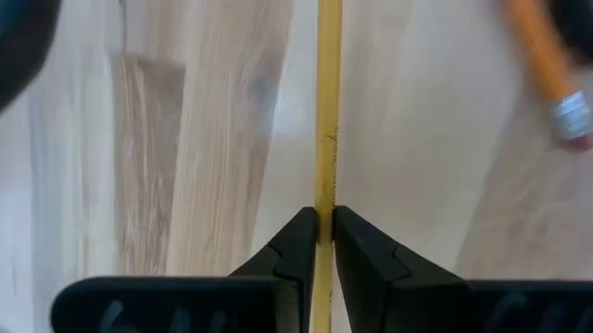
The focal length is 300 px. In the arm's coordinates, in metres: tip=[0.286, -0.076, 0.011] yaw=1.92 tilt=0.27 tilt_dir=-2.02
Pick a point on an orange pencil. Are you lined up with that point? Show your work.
Orange pencil: at (540, 40)
Where the gripper would land: (331, 205)
Offset right in the picture ~ 0.068 m
Offset up in the picture ~ 0.062 m
Picture right, in the arm's axes = (cos(yaw), sin(yaw)) = (cos(1.92), sin(1.92)) = (-0.342, 0.940)
Picture up, in the arm's axes = (-sin(yaw), cos(yaw)) = (-0.940, -0.342)
Move = offset right * picture right + offset up * picture up = 0.068 * (-0.342, 0.940) + 0.062 * (-0.940, -0.342) = (-0.082, 0.043) m
Goal = tip + move = (0.286, -0.076) + (-0.082, 0.043) = (0.204, -0.033) m
Length of the move = sqrt((-0.082)**2 + 0.043**2) = 0.093 m
Lined up (within 0.02 m)? 0.093 >= 0.02, so no
